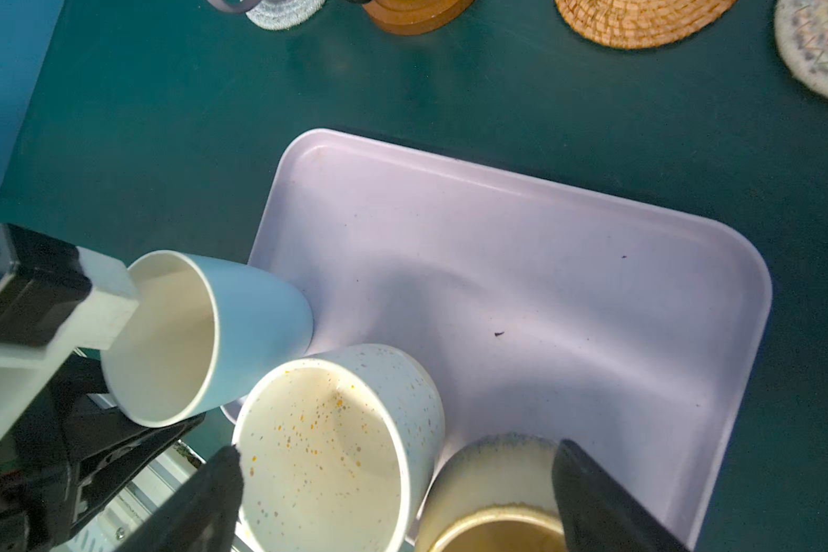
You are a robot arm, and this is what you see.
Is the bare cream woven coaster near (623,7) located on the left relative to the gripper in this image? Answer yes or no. No.
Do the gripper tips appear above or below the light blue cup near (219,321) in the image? Below.
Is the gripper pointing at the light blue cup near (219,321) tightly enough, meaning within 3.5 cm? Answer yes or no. No.
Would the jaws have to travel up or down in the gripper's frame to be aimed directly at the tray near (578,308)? down
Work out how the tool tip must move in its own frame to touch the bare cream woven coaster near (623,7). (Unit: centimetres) right: 14.9, then up: 11.9, then forward: 19.8
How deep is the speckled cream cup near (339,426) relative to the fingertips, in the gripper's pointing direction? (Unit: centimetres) 10.3
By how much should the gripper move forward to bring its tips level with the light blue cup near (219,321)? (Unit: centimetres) 8.2
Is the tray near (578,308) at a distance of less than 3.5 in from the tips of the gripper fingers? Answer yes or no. No.
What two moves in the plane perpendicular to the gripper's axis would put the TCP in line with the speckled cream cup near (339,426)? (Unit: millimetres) left: 30, then down: 111
